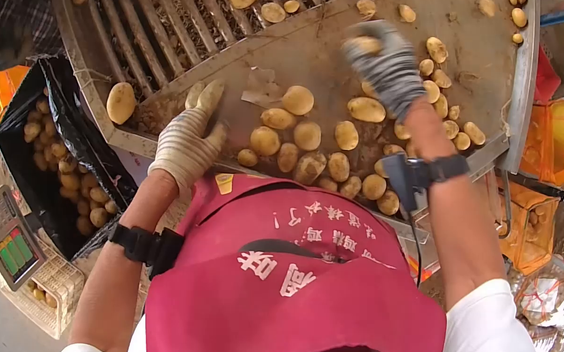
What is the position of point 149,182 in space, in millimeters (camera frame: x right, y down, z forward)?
(-161, 6, 323)

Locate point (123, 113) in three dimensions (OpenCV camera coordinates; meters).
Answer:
(-0.230, -0.091, 0.365)

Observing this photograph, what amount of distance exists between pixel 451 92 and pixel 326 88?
0.253 metres

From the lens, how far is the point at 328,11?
410mm

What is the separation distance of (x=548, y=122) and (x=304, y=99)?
33.42 inches

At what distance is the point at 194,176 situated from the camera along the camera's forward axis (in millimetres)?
351

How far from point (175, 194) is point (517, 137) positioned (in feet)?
2.117

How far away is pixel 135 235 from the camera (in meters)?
0.290

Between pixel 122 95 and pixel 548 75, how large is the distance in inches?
47.00

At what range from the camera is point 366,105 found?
0.425 meters

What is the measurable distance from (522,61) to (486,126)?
0.194 meters

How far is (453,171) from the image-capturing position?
285 mm

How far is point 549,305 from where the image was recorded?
2.702 ft

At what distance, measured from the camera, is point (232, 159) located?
443 mm

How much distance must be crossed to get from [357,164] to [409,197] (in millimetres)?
174

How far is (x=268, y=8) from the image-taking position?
1.239 ft

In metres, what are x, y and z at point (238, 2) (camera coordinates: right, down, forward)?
(-0.073, -0.263, 0.378)

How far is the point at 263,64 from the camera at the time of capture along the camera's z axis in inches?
16.61
